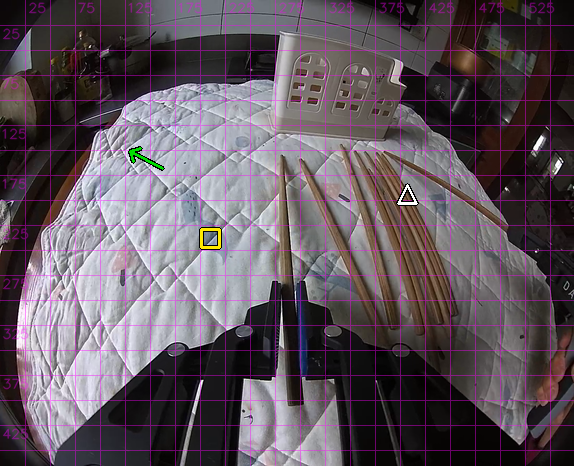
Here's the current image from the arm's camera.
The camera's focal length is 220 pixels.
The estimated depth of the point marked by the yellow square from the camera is 17.3 centimeters.
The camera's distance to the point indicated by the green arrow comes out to 23.1 centimeters.
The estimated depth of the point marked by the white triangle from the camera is 24.0 centimeters.
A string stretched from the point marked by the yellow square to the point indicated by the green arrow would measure 20.1 centimeters.
